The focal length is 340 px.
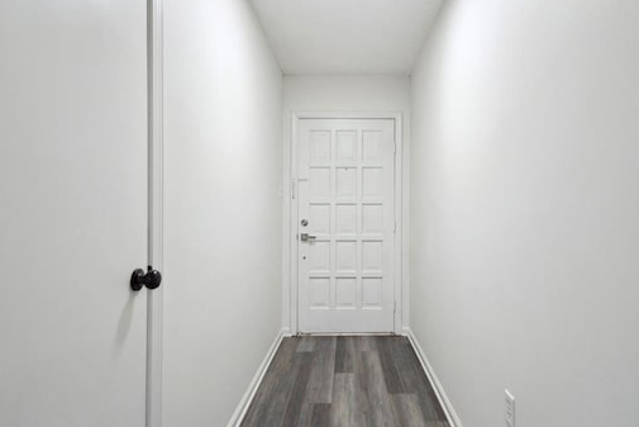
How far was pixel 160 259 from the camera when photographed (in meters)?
1.10

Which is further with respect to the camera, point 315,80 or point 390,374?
point 315,80

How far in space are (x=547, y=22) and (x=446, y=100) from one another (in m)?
1.07

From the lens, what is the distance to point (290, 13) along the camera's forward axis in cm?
224

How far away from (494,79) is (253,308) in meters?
1.86

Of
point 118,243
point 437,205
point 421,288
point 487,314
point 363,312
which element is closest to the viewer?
point 118,243

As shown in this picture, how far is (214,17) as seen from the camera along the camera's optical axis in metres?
1.58

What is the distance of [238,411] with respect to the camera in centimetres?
189

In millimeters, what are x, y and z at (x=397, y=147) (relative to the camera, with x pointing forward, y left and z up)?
(3170, -746, 614)

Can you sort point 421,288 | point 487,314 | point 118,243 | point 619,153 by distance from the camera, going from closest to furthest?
point 619,153, point 118,243, point 487,314, point 421,288

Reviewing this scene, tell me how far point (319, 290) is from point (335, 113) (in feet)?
5.46

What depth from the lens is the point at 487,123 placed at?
4.61 feet

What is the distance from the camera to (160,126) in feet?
3.58

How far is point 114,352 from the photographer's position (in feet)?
2.97

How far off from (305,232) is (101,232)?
2405 mm

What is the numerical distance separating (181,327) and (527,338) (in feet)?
3.85

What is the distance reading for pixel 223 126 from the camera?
5.57 feet

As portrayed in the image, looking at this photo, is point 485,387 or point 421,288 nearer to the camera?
point 485,387

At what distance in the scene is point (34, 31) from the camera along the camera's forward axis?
67cm

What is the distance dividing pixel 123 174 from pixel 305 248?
237 centimetres

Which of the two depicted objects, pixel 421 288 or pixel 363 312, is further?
pixel 363 312

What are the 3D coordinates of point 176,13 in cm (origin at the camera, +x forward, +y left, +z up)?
(122, 48, 68)

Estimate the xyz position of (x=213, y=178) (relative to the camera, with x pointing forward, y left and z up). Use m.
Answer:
(1.58, 0.47, 0.16)
